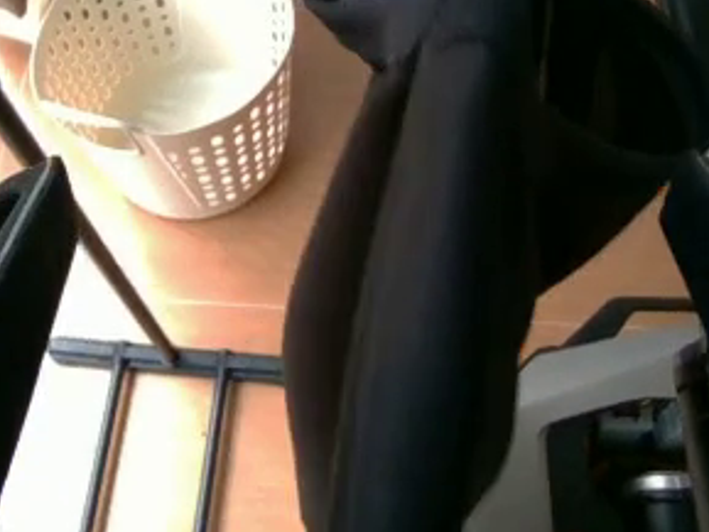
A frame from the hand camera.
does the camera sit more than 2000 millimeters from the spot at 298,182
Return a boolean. false
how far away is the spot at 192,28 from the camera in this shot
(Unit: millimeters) approximately 1338 millimeters
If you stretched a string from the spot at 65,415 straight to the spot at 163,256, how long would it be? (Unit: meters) approximately 0.294 meters
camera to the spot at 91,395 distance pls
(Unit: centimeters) approximately 122.9 centimeters
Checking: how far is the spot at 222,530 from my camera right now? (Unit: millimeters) approximately 1143 millimeters
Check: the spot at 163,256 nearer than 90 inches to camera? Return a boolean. true
